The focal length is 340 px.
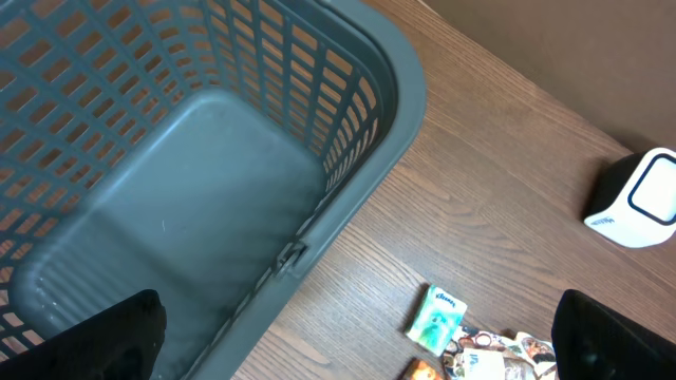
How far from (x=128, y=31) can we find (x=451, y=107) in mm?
439

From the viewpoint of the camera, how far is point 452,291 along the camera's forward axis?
0.48 metres

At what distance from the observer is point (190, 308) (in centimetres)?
41.3

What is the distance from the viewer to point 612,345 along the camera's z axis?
0.237ft

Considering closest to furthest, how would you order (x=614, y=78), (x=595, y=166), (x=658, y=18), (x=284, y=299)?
(x=284, y=299), (x=658, y=18), (x=614, y=78), (x=595, y=166)

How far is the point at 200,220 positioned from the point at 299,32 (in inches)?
10.59

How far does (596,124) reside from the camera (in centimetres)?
56.2

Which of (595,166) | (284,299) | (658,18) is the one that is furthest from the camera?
(595,166)

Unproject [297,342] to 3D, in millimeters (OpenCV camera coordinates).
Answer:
(-55, 196, 444)

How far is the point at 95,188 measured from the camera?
0.42m

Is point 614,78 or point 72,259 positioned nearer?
point 72,259

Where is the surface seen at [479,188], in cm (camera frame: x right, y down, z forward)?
(21.1, -0.4, 51.7)

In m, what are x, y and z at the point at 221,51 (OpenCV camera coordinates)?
(-0.132, -0.156, 0.381)

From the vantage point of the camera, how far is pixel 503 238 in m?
0.50

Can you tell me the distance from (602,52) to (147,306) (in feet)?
1.99

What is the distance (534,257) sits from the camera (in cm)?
50.1

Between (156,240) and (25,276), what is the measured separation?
0.15m

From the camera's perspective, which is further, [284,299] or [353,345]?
[353,345]

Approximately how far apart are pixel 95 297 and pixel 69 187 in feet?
0.44

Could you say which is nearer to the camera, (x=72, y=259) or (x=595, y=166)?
(x=72, y=259)

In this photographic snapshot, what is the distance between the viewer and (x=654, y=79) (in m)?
0.46

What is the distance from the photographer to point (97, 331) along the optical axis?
0.230 feet

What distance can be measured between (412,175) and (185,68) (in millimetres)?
335
